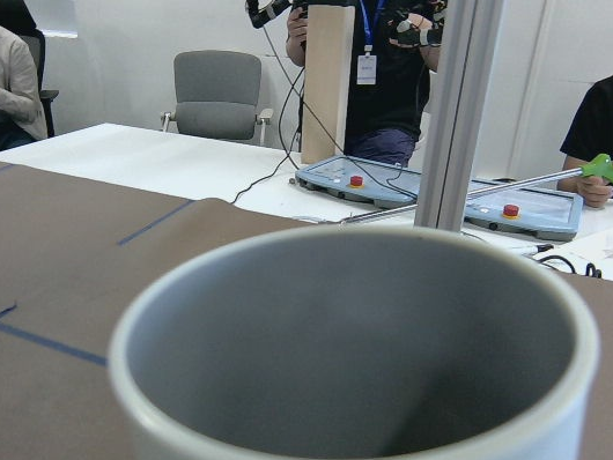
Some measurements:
**Question:** How far from the camera would you say the point at (227, 52) is?
**Answer:** Maybe 262.3 cm.

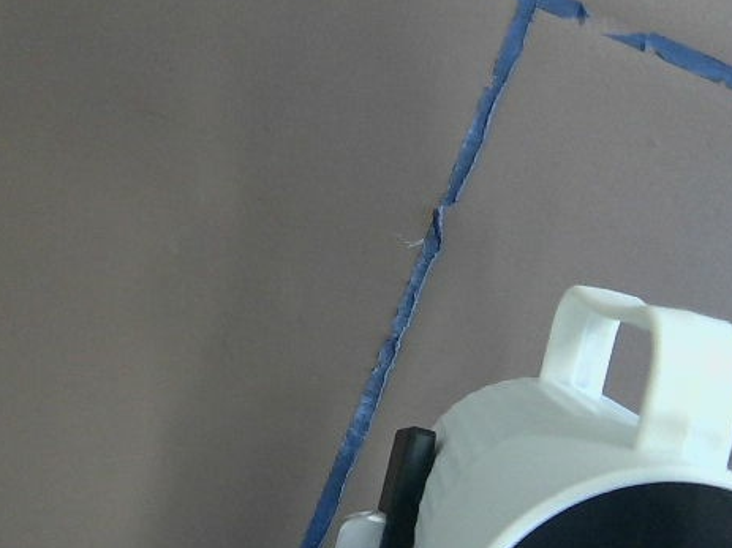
**Question:** How far from the camera would you say the point at (418, 240) is?
**Answer:** Maybe 35.3 cm.

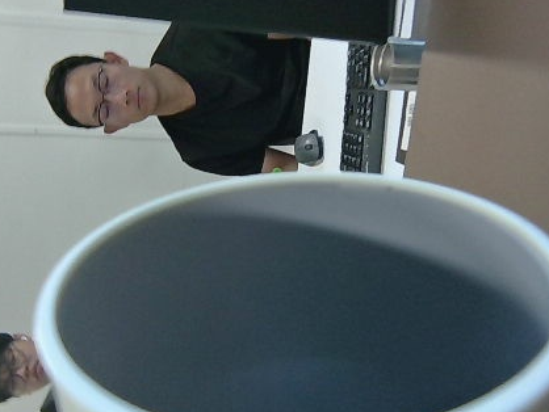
**Question:** How far from the camera would you say the point at (330, 252) is?
**Answer:** Maybe 15.3 cm.

